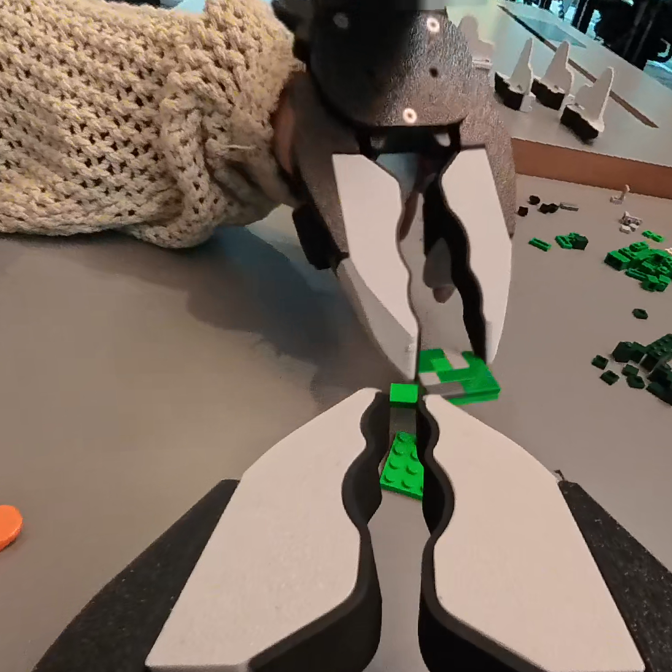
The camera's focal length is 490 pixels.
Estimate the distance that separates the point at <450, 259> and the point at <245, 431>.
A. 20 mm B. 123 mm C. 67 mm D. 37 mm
B
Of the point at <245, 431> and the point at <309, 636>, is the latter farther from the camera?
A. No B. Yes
A
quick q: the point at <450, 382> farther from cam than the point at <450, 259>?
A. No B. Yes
A
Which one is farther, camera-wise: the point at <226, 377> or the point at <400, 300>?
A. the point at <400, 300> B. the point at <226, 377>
B
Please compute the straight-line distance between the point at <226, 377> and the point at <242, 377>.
7 mm
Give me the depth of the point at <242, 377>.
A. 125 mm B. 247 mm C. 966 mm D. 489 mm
B
